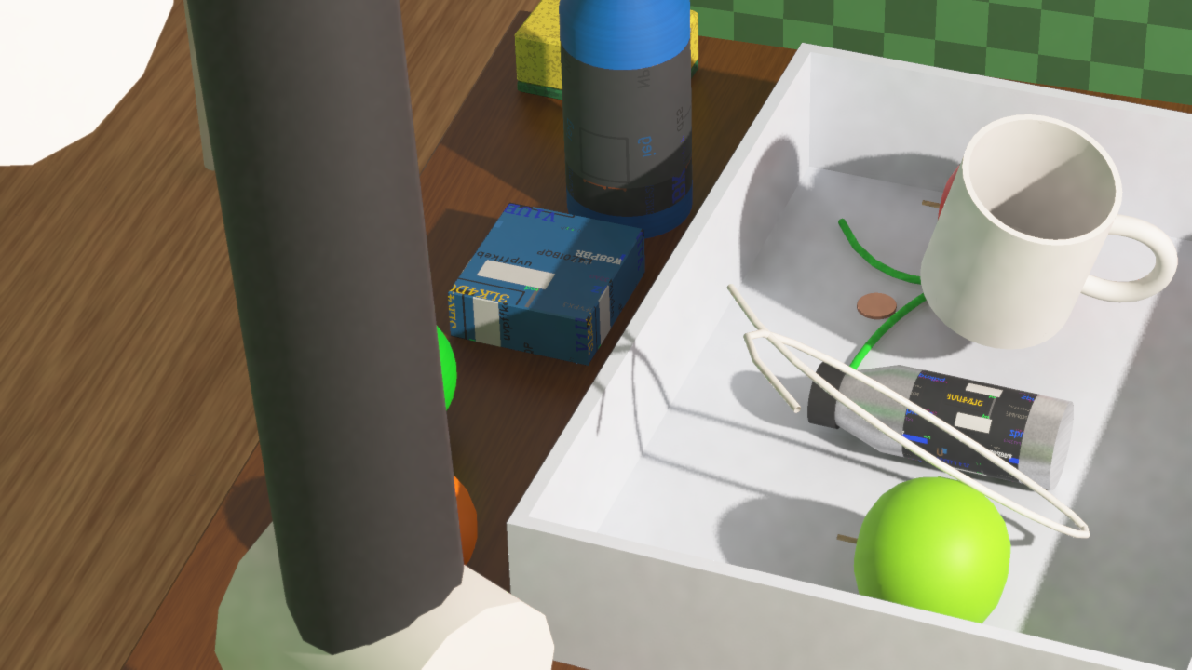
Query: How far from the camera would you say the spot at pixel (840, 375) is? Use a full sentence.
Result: The distance between the lens and the spot at pixel (840, 375) is 1.50 m.
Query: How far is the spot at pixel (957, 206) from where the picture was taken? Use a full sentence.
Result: In camera coordinates, the spot at pixel (957, 206) has a depth of 1.47 m.
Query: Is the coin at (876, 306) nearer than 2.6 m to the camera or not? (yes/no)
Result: yes
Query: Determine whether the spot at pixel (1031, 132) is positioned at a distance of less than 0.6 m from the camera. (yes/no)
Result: no
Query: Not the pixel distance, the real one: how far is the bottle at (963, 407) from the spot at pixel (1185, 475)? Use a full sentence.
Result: The distance from the bottle at (963, 407) to the spot at pixel (1185, 475) is 0.11 m.
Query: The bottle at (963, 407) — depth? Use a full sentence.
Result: The estimated depth of the bottle at (963, 407) from the camera is 1.47 m.
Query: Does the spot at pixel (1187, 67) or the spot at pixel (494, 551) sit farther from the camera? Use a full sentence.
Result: Given the spot at pixel (1187, 67) and the spot at pixel (494, 551), the farther one from the lens is the spot at pixel (1187, 67).
